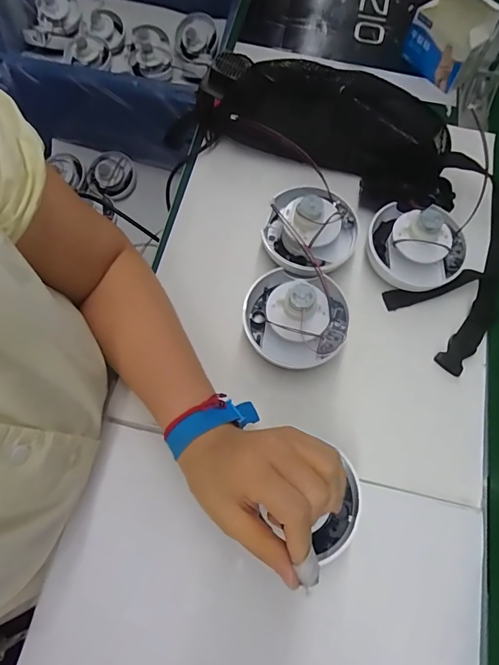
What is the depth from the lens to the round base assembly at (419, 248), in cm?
45.4
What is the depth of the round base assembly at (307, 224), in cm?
45.1
